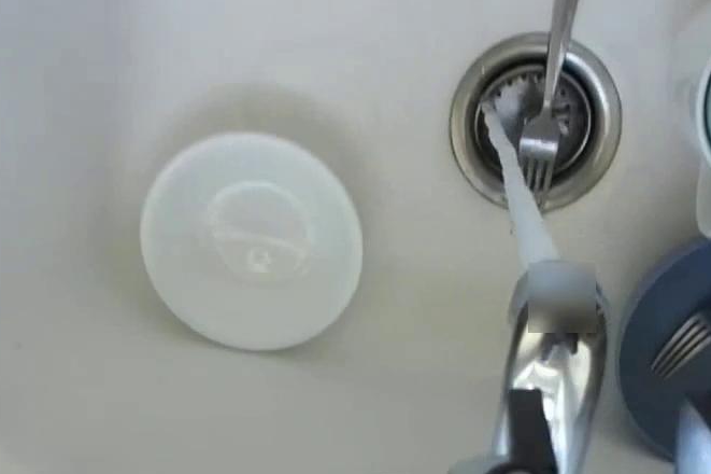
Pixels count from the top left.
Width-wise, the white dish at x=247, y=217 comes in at 135mm.
